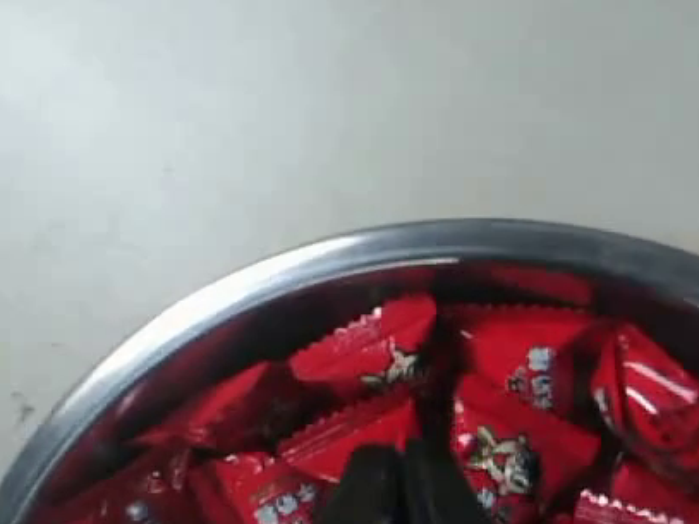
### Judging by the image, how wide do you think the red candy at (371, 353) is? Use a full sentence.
The physical width of the red candy at (371, 353) comes out to 1.4 cm.

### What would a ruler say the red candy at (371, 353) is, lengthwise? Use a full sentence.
The maximum extent of the red candy at (371, 353) is roughly 2.8 cm.

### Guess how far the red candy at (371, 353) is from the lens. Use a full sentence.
The estimated depth of the red candy at (371, 353) from the camera is 16.5 cm.

